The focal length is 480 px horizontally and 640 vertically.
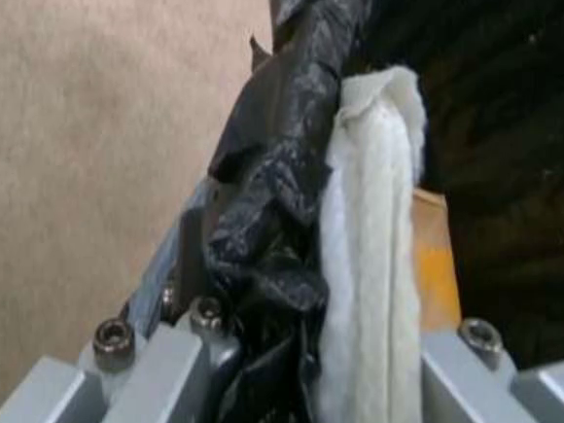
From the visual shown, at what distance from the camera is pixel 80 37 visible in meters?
0.68

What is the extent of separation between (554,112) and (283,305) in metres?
0.17

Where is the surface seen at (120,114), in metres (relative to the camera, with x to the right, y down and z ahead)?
(-0.233, -0.105, 0.654)

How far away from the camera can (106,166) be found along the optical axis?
601 mm

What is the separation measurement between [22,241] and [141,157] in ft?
0.64

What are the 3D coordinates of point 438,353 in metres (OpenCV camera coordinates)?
(0.028, 0.019, 0.090)

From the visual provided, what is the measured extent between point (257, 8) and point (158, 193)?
0.50m

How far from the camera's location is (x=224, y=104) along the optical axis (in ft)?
2.61

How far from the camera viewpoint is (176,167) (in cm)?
67.1

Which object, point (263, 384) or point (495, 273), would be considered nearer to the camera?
point (263, 384)

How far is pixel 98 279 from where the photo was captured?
20.65 inches

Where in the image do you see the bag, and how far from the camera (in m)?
(492, 0), 0.178 m

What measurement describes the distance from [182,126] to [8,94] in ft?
0.82

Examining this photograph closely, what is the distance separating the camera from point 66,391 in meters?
0.08

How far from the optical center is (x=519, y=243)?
0.23 meters

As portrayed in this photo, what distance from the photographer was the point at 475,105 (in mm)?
215

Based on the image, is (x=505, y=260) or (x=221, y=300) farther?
(x=505, y=260)

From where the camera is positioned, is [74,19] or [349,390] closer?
[349,390]
